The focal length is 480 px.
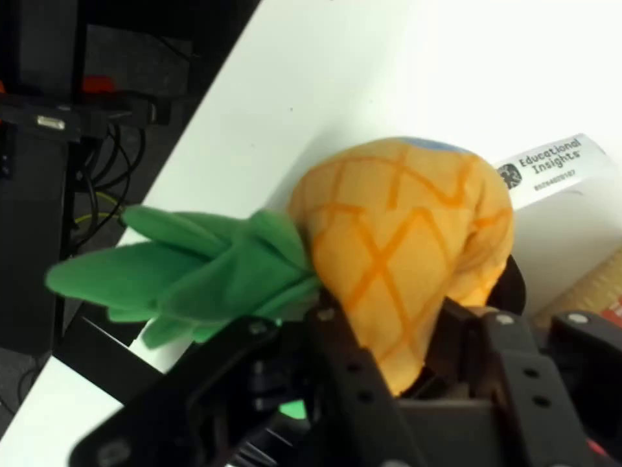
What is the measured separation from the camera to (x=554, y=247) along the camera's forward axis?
320 millimetres

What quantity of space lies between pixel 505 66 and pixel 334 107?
101 mm

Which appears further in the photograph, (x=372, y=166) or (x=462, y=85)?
(x=462, y=85)

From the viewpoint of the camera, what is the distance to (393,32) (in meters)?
0.285

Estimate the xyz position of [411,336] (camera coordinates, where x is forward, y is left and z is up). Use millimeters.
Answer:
(135, -28, -29)

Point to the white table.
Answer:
(272, 123)

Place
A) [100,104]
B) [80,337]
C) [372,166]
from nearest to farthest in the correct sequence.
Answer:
[372,166] < [100,104] < [80,337]

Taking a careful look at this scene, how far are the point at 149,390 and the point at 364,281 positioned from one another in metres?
0.064

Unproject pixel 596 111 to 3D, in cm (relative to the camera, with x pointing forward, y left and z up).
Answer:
(29.3, -16.6, 7.2)

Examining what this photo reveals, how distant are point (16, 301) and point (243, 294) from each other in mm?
296

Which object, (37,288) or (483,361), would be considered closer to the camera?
(483,361)

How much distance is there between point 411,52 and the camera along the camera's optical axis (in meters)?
0.288

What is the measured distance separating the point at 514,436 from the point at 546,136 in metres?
0.260

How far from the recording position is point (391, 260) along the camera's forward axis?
135 millimetres

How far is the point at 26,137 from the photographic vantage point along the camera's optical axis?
1.004 ft

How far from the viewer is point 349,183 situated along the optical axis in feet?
0.491

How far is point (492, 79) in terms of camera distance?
29.0 cm

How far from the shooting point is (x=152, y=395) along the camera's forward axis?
0.094m
